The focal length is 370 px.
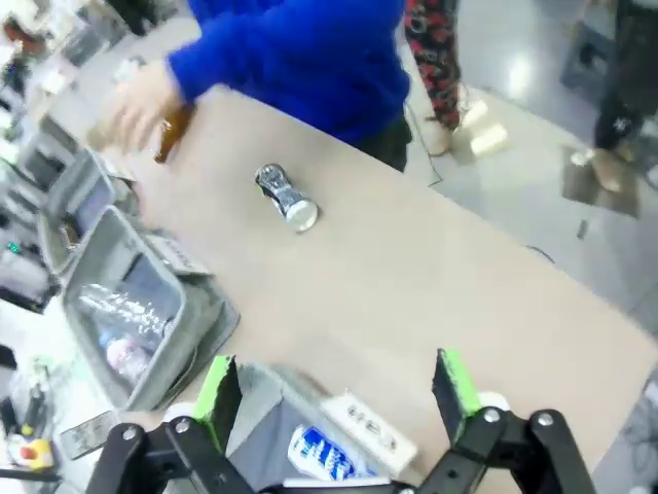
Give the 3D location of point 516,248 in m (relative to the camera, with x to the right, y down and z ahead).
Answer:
(0.241, -0.008, 0.436)

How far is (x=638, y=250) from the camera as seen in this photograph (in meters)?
1.09

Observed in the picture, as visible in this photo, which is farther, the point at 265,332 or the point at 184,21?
the point at 184,21

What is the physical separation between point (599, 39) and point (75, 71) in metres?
2.51

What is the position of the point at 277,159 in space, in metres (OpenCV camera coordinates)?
(-0.090, -0.165, 0.620)

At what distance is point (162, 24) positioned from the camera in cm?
308.5

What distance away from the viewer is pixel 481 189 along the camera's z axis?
1.42 meters

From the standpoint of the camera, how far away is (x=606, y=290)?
109.8cm

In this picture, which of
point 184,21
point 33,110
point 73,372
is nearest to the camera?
point 73,372

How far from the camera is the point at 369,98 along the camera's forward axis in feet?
2.18

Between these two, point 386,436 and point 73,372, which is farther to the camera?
point 73,372

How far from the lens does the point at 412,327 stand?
1.440 ft

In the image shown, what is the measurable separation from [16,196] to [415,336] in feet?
8.03

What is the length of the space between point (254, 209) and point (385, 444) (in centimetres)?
40.4

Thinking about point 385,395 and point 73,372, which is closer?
point 385,395

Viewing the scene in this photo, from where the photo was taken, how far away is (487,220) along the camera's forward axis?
135.5 cm

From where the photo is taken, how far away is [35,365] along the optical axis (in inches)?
28.50

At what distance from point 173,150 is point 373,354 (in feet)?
1.91

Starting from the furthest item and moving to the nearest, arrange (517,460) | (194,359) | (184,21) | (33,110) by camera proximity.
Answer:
(184,21), (33,110), (194,359), (517,460)

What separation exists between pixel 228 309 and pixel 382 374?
23.6 cm

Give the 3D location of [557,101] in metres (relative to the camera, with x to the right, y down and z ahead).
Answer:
(1.110, -0.745, 1.455)

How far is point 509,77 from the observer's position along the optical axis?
1590 millimetres

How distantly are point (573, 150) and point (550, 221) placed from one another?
15.67 inches
